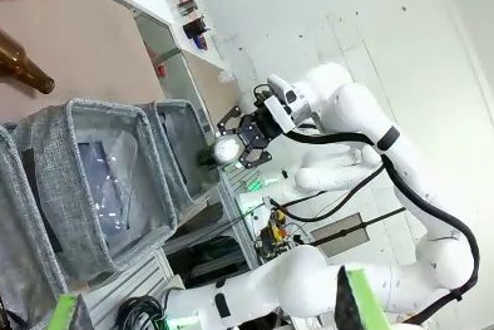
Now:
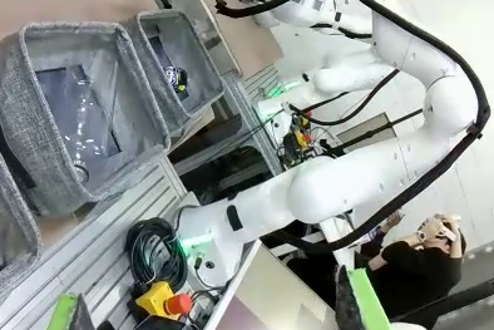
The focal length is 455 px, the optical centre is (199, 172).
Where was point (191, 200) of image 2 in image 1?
[177, 282]
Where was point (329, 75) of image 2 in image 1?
[310, 174]
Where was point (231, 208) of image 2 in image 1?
[219, 295]
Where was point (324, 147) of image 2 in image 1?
[297, 242]
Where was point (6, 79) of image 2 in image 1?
[49, 147]
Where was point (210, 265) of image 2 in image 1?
out of view
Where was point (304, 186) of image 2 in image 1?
[292, 276]
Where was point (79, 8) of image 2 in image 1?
[100, 87]
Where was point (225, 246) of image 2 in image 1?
out of view
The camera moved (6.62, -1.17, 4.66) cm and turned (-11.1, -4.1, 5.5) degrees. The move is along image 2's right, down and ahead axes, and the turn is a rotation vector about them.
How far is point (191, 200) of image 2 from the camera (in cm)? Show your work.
Same point in image 1: (177, 282)
Lens distortion: small
Corrected for the turn = (177, 282) rotated by (11.1, 4.1, -5.5) degrees = (216, 192)
Disparity in x = 216 - 191 = 25 px
Pixels from centre = 216 - 199 = 17 px
Depth = (focal length * move right - pixels from centre * move ahead) / disparity = (455 * 6.62 - 17 * 4.66) / 25 = (3012.1 - 79.22) / 25 = 2932.88 / 25 = 117.3 cm
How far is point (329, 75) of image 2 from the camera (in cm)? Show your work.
Same point in image 1: (310, 174)
Lens distortion: too large to triangulate
Estimated depth: about 197.1 cm
